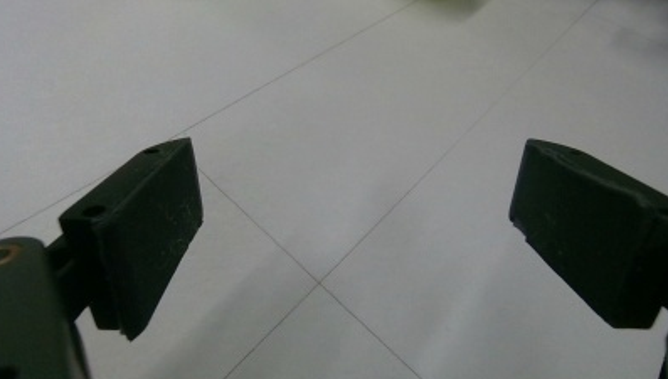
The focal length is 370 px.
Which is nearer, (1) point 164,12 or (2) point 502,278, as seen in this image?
(2) point 502,278

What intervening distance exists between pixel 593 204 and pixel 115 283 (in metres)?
0.093

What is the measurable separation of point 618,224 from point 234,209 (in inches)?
4.72

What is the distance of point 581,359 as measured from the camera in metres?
0.127

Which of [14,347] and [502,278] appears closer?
[14,347]

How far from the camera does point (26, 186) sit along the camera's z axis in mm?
141

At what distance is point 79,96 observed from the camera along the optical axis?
0.559ft

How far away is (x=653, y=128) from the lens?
0.209 metres

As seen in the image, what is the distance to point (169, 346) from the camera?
0.371ft

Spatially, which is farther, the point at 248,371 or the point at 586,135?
the point at 586,135

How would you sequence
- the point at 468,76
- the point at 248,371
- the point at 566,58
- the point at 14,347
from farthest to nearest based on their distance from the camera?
the point at 566,58
the point at 468,76
the point at 248,371
the point at 14,347

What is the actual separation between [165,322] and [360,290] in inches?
2.60

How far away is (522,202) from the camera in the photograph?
9.4 centimetres

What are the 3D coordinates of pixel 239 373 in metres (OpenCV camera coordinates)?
(-0.029, 0.056, 0.112)

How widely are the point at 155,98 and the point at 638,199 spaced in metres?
0.184

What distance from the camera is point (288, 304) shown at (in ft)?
0.413

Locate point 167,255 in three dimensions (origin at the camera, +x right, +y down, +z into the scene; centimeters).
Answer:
(-3.7, 1.5, 8.2)

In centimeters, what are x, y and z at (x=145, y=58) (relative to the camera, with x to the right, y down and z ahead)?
(-9.9, -6.9, 19.1)

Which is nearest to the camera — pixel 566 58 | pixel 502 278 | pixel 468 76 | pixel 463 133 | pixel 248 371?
pixel 248 371

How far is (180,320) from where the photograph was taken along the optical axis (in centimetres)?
11.8

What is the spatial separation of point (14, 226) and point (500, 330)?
0.586 feet

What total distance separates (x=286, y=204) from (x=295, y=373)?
6.2cm

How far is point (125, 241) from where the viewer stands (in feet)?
0.215
